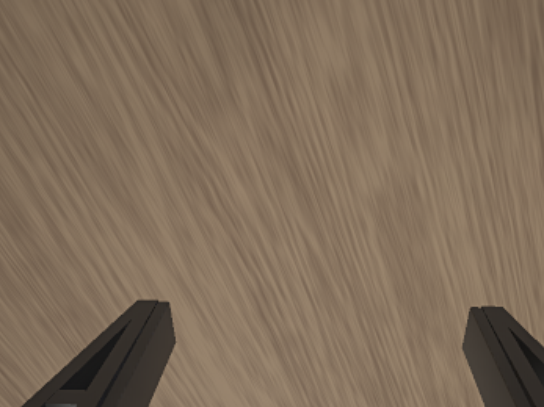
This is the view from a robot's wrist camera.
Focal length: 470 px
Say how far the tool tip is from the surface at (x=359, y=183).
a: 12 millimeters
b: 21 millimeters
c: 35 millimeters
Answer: c: 35 millimeters
